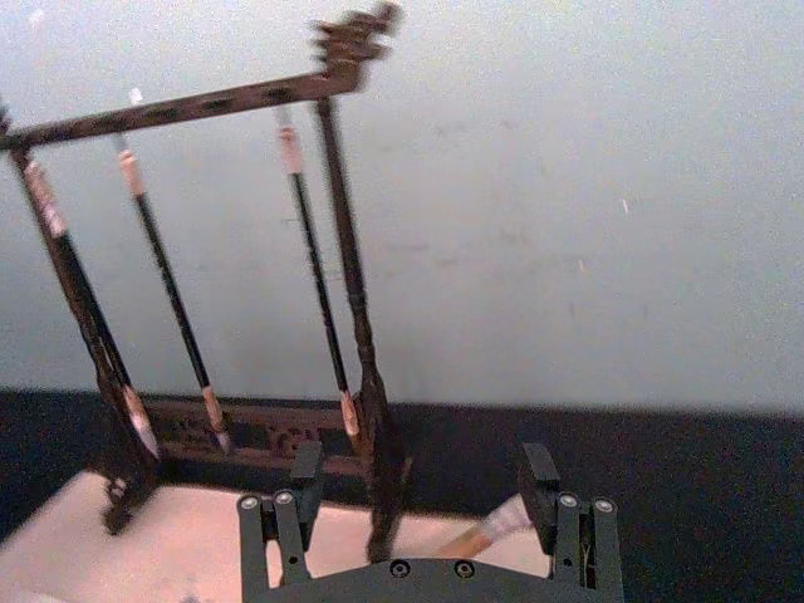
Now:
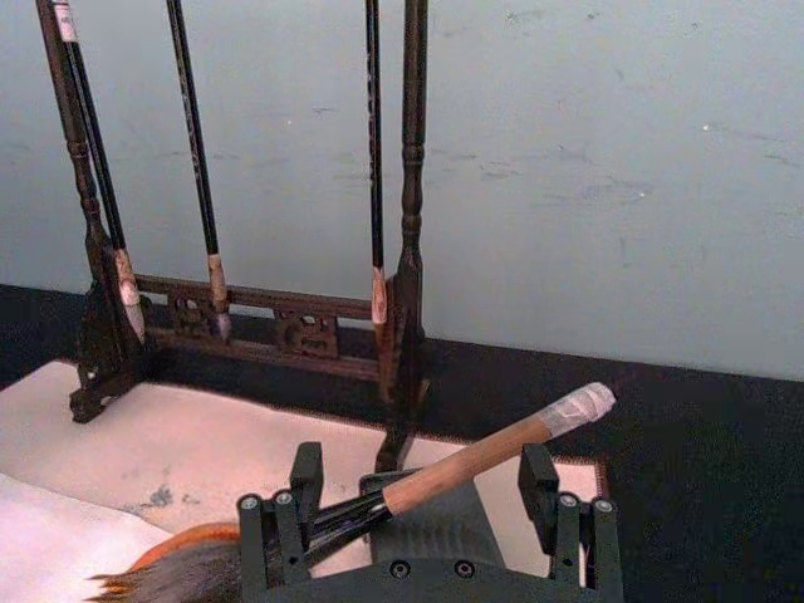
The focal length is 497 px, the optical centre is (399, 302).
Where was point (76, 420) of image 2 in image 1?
[107, 533]
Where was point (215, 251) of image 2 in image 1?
[206, 384]
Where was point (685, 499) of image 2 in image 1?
[637, 553]
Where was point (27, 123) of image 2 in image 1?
[28, 252]
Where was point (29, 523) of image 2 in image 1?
out of view
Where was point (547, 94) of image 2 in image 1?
[481, 191]
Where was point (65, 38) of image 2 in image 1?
[57, 231]
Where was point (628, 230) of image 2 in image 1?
[574, 296]
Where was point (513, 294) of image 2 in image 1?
[482, 359]
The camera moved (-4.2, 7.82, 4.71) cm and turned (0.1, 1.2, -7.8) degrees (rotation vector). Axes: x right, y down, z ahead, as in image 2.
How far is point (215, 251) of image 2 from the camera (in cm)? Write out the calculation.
In image 1: (206, 384)
Lens distortion: small
With the camera's turn undone = (206, 384) rotated by (-0.1, -1.2, 7.8) degrees = (184, 358)
Disparity in y = 358 - 251 = 107 px
Pixels from centre = 358 - 302 = 56 px
Depth = (focal length × move down - pixels from centre × move ahead) / disparity = (497 × 7.82 - 56 × 4.71) / 107 = (3886.54 - 263.76) / 107 = 3622.78 / 107 = 33.9 cm
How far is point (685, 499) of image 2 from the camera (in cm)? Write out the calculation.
In image 1: (637, 553)
Lens distortion: small
With the camera's turn undone = (637, 553) rotated by (-0.1, -1.2, 7.8) degrees = (589, 581)
Disparity in x = 589 - 685 = -96 px
Pixels from centre = 589 - 399 = 190 px
Depth = (focal length × move right - pixels from centre × move ahead) / disparity = (497 × (-4.2) - 190 × 4.71) / (-96) = (-2087.4 - 894.9) / (-96) = -2982.3 / (-96) = 31.1 cm
